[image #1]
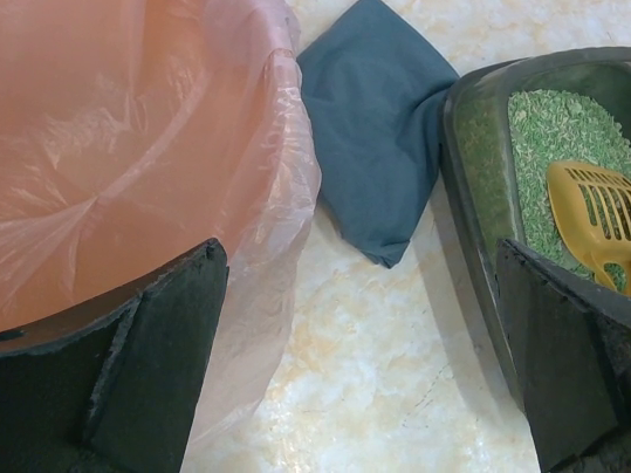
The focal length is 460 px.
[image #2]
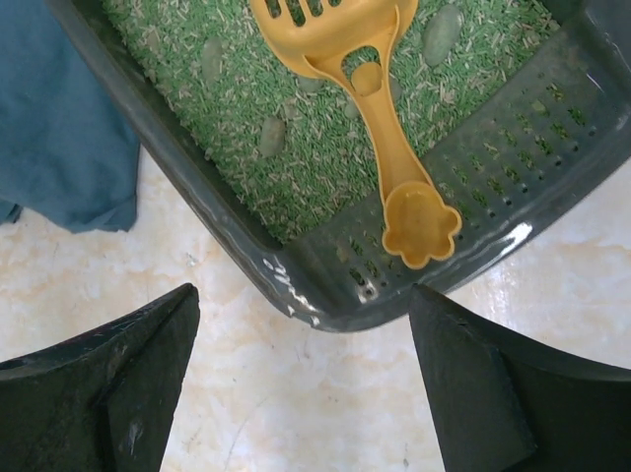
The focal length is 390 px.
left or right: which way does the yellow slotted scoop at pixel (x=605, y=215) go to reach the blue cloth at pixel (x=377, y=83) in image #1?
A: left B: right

A: left

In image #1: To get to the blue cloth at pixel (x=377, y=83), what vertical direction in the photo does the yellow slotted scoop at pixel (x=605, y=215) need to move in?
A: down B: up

B: up

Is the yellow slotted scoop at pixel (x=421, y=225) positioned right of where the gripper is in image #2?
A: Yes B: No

A: Yes

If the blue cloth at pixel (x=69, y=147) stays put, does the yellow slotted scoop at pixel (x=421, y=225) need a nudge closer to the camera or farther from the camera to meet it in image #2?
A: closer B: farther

B: farther

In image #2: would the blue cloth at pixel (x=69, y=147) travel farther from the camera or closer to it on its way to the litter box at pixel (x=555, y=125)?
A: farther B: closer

B: closer

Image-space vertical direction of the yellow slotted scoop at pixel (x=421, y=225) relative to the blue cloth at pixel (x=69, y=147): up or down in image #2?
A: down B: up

A: down

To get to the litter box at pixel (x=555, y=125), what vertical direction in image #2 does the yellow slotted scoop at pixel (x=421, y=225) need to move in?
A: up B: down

A: up

